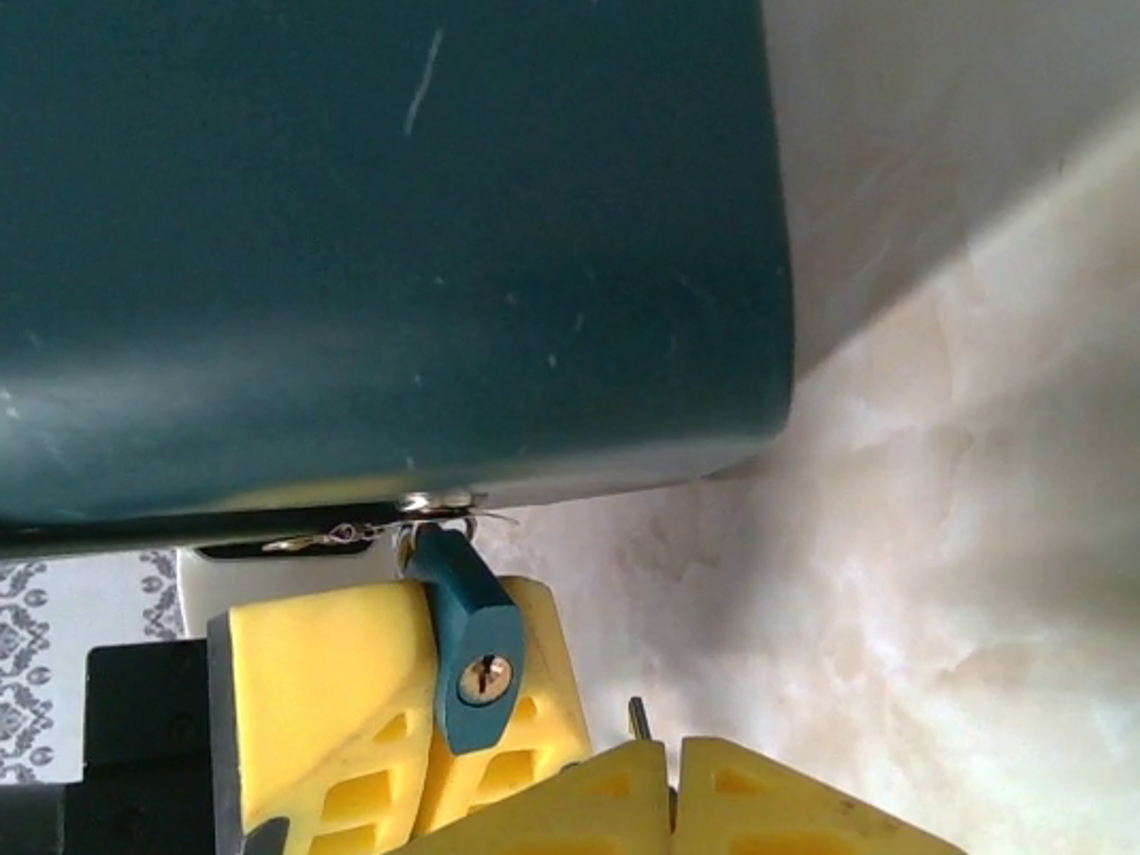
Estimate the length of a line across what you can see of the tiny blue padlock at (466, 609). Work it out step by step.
True size ≈ 3.2 cm
Edge pixels: (450, 530), (494, 743)
Size in pixels = √((494 - 450)² + (743 - 530)²) = 217 px
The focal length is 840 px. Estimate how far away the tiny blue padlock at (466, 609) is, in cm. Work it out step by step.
Distance from the camera = focal length × true size / size in pixels = 840 × 3.2 / 217 = 12.4 cm
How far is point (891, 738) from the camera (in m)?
0.144
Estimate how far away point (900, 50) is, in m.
0.127
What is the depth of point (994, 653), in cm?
12.0
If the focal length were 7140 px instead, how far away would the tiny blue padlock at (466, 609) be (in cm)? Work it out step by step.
Distance from the camera = focal length × true size / size in pixels = 7140 × 3.2 / 217 = 105.3 cm
